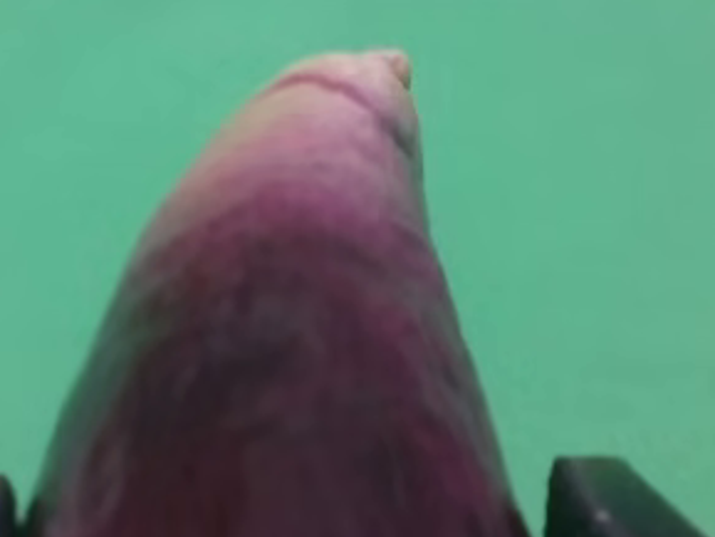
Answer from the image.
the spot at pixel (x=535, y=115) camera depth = 418 millimeters
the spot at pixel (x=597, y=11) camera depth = 437 millimeters
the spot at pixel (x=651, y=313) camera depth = 390 millimeters
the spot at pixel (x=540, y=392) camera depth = 377 millimeters
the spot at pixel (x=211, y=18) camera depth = 425 millimeters
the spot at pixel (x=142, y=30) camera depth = 422 millimeters
